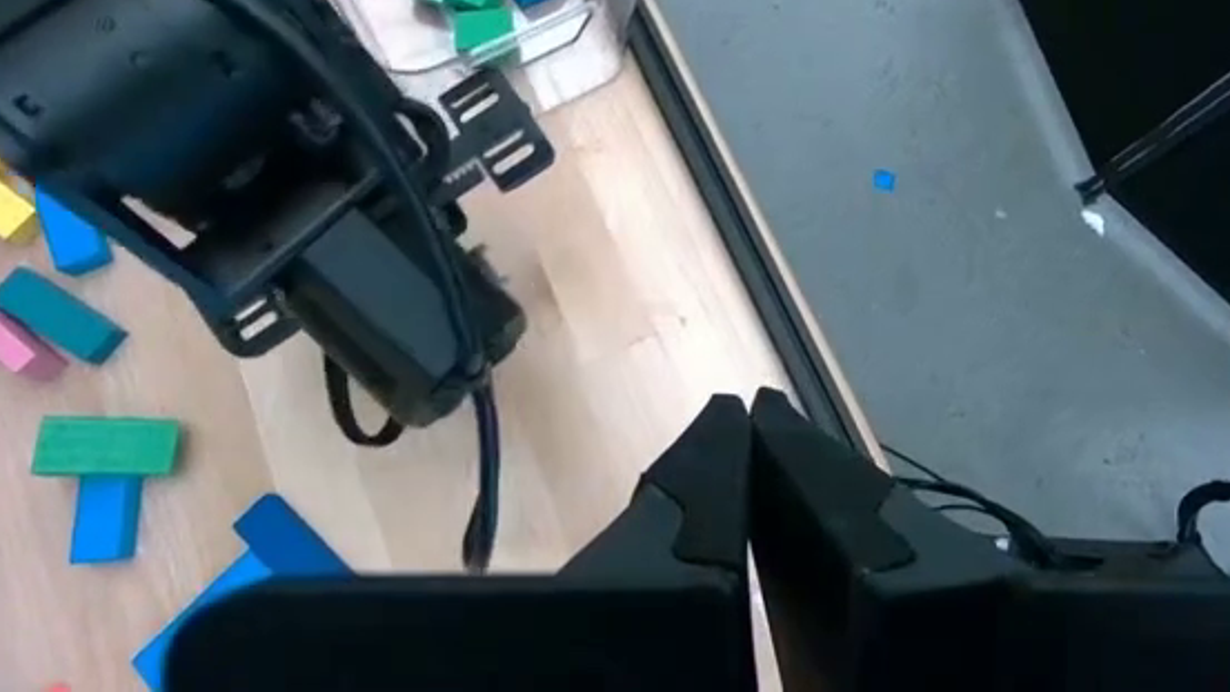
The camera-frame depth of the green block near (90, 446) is 377 millimeters.
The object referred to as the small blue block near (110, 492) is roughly 44 millimeters long.
